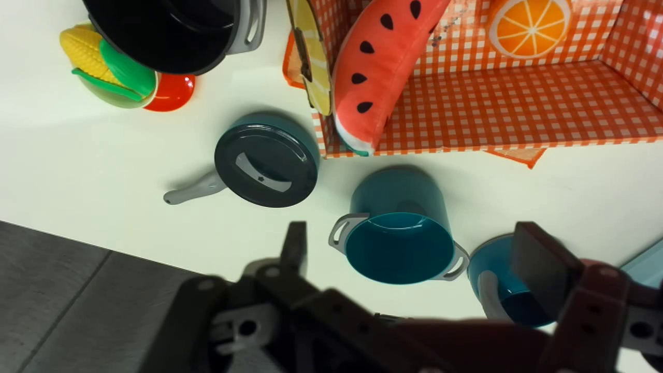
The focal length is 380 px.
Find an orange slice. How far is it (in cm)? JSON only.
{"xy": [528, 22], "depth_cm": 26.9}
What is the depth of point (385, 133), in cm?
30.6
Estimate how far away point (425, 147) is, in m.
0.289
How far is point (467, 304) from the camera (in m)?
0.586
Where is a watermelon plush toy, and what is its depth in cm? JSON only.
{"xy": [383, 47], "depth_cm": 26.6}
